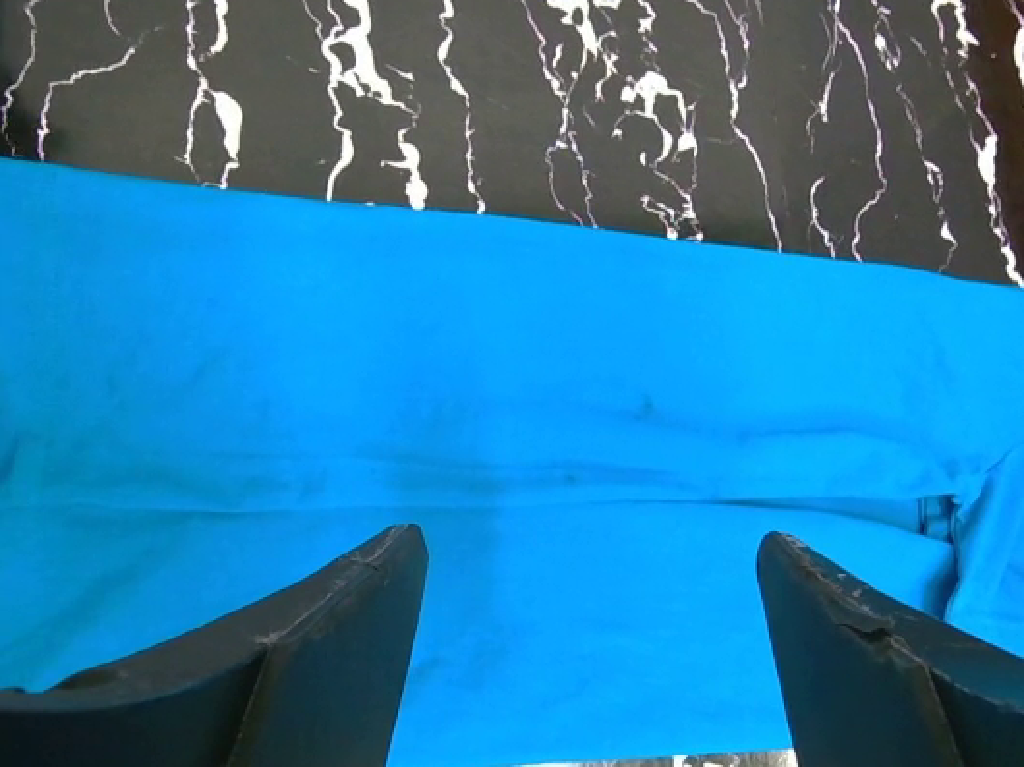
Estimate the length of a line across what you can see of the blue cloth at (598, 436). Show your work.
Real span: about 21.8 cm
Endpoints: (561, 760), (622, 234)
Span in pixels = sqrt((622 - 561)^2 + (760 - 234)^2) = 530 px
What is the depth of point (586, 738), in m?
0.300
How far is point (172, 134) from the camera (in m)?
0.286
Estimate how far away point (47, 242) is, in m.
0.262
